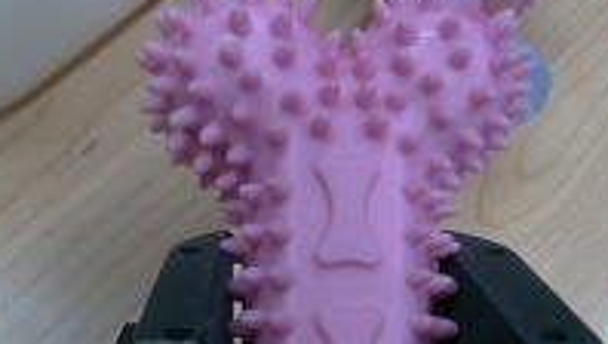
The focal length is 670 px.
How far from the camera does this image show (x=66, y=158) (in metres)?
0.204

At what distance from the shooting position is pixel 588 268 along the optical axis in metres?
0.206

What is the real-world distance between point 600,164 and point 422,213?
0.156 meters

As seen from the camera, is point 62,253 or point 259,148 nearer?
point 259,148

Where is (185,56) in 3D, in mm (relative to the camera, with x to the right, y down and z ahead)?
(-16, -15, 92)

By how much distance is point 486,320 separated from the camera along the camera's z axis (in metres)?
0.080

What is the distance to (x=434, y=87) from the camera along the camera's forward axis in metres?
0.092

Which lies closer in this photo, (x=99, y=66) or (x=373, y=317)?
(x=373, y=317)

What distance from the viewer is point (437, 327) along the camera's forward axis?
0.083 m

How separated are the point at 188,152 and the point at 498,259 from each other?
4.6 cm

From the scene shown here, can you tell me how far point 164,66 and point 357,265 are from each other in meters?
0.040

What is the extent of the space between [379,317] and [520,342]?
0.66 inches

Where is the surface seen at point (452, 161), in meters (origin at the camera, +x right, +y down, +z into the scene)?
(0.020, -0.001, 0.093)

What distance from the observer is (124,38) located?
0.225 meters

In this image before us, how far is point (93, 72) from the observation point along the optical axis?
0.218 m

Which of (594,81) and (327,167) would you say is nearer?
(327,167)

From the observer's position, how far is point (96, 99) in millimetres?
214
